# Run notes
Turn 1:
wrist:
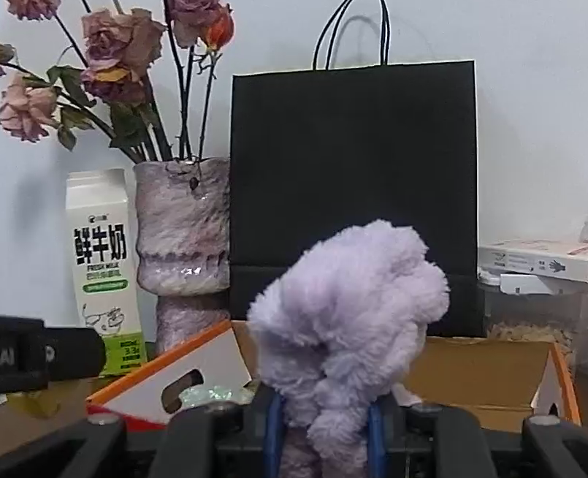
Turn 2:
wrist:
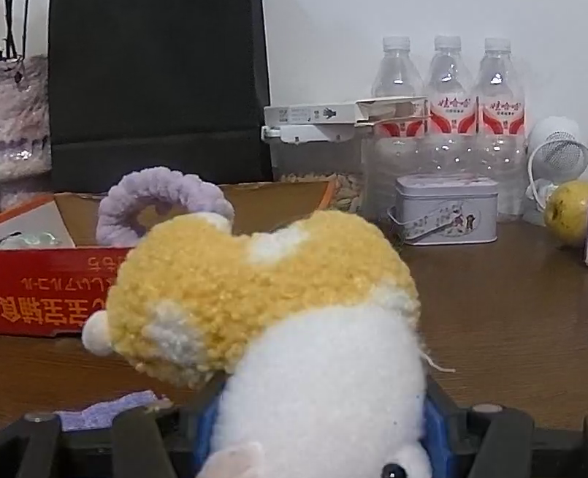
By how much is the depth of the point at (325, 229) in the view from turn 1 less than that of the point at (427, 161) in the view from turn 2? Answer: 83 millimetres
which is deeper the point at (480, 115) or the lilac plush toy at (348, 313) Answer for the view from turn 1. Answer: the point at (480, 115)
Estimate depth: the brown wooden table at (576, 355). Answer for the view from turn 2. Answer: approximately 305 millimetres
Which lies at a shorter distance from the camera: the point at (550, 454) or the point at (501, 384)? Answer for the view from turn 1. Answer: the point at (550, 454)
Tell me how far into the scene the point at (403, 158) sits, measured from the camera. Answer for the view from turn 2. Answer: approximately 623 millimetres
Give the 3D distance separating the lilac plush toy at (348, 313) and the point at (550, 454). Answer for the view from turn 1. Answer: approximately 51 millimetres
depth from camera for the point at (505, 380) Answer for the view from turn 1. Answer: approximately 469 millimetres
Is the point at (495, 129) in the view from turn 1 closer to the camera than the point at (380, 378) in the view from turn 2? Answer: no
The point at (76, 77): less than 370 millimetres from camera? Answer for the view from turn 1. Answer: no
